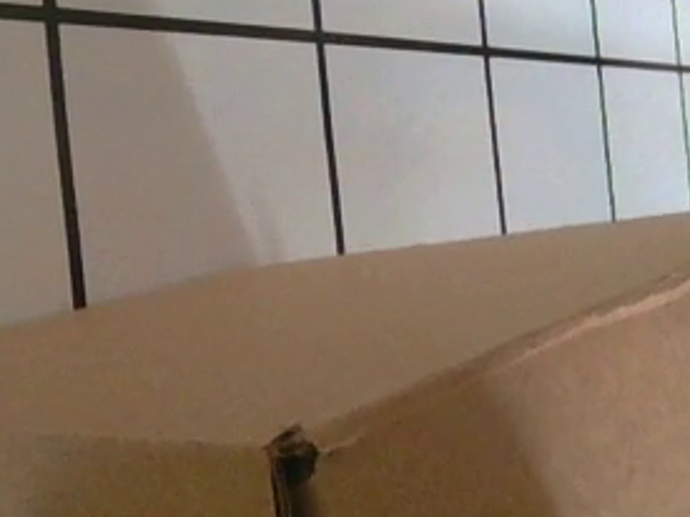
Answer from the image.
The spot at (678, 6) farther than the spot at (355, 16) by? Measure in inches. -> 8.7
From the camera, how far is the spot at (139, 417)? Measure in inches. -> 3.7
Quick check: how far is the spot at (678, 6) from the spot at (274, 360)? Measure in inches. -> 19.3
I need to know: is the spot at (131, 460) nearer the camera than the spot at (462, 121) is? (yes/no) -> yes
